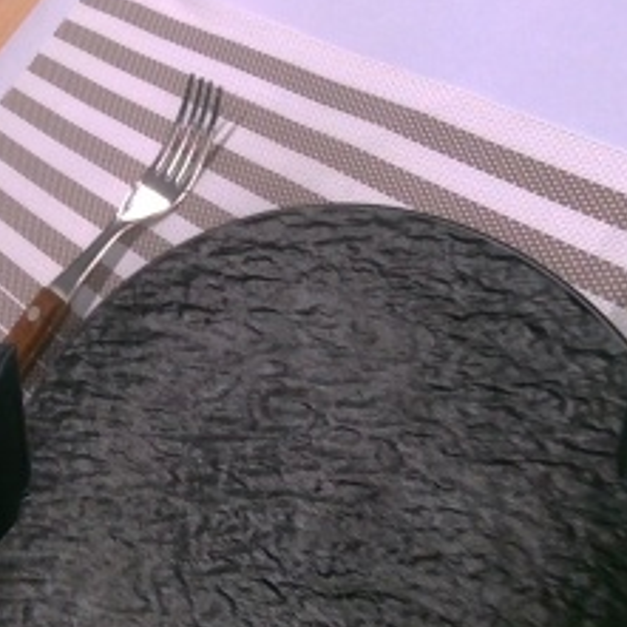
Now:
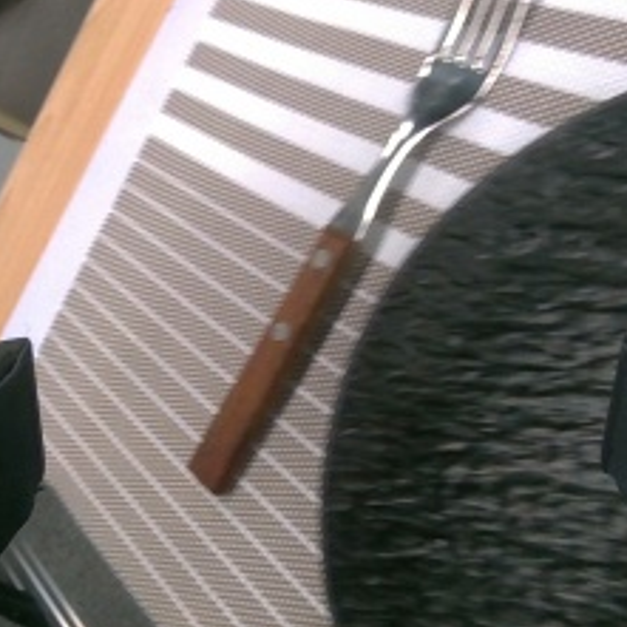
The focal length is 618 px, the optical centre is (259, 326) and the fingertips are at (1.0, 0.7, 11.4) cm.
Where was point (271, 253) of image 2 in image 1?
[5, 303]
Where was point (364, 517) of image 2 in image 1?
[23, 522]
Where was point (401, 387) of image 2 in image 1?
[67, 419]
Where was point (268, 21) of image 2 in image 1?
[42, 118]
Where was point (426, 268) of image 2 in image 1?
[99, 328]
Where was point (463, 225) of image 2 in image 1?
[127, 298]
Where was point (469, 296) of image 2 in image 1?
[124, 353]
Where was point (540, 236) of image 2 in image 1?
[176, 313]
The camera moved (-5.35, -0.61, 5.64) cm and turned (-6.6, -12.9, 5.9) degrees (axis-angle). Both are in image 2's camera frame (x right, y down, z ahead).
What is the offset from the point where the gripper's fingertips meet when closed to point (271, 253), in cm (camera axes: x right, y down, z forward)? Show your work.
Same point in image 1: (5, 303)
Lens distortion: small
Without the rotation = (5, 303) rotated by (6.6, 12.9, -5.9) degrees = (150, 253)
Parallax in x = 150 - 271 = -121 px
Pixels from centre = 150 - 259 = -109 px
Depth = (focal length * move right - pixels from centre * move ahead) / parallax = (618 * (-5.35) - (-109) * 5.64) / (-121) = (-3306.3 - (-614.76)) / (-121) = -2691.54 / (-121) = 22.2 cm
Right of the camera = (x - centre x) * depth / focal length = (271 - 259) * 22.2 / 618 = 0.4 cm
Down from the camera = (y - centre y) * depth / focal length = (253 - 326) * 22.2 / 618 = -2.6 cm
Offset = (right, down, depth) - fingertips = (0.4, -2.6, 22.2) - (1.0, 0.7, 11.4) = (-0.6, -3.3, 10.8) cm
Is that point where the fingertips would close? no
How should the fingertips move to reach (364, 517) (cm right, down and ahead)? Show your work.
Same point in image 1: (23, 522)
Lens distortion: small
Without the rotation = (23, 522) rotated by (6.6, 12.9, -5.9) degrees = (192, 452)
Parallax in x = 192 - 364 = -172 px
Pixels from centre = 192 - 259 = -67 px
Depth = (focal length * move right - pixels from centre * move ahead) / parallax = (618 * (-5.35) - (-67) * 5.64) / (-172) = (-3306.3 - (-377.88)) / (-172) = -2928.42 / (-172) = 17.0 cm
Right of the camera = (x - centre x) * depth / focal length = (364 - 259) * 17.0 / 618 = 2.9 cm
Down from the camera = (y - centre y) * depth / focal length = (517 - 326) * 17.0 / 618 = 5.3 cm
Offset = (right, down, depth) - fingertips = (2.9, 5.3, 17.0) - (1.0, 0.7, 11.4) = (1.9, 4.6, 5.6) cm
Is that point where the fingertips would close? no
